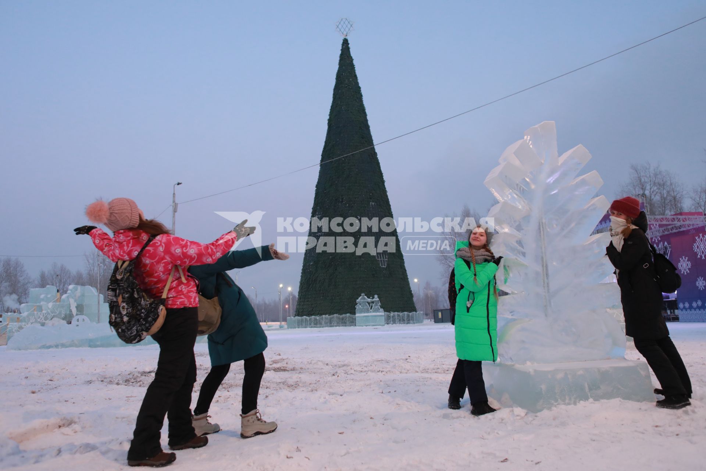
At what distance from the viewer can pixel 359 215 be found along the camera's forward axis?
1977cm

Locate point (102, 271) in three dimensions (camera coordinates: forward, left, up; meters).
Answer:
(49.78, 26.96, -3.82)

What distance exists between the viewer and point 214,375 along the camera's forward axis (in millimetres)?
3133

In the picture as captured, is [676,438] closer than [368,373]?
Yes

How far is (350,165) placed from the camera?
66.9 feet

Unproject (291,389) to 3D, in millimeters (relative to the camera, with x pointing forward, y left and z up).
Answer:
(4805, 641, -1604)

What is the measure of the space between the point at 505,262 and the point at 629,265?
0.85m

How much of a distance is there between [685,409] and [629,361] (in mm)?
512

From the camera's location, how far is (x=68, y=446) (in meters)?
2.69

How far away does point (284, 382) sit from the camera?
17.3 ft

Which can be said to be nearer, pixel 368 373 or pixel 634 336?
pixel 634 336

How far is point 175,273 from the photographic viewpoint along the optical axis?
2592 millimetres

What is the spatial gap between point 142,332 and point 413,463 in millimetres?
1531

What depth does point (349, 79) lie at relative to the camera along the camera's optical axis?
21438mm

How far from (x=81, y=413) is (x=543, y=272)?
3.73 metres

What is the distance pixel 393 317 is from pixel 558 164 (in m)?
17.9

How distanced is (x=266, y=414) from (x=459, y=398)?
1545 mm

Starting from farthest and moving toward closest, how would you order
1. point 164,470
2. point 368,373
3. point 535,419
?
point 368,373
point 535,419
point 164,470

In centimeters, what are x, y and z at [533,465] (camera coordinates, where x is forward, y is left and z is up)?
(215, -84, -107)

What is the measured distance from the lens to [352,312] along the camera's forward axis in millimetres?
20297

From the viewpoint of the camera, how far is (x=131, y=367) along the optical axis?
7.13 metres

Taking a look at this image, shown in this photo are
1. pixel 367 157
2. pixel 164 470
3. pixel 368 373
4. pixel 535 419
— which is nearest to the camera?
pixel 164 470

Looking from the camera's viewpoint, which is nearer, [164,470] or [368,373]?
[164,470]
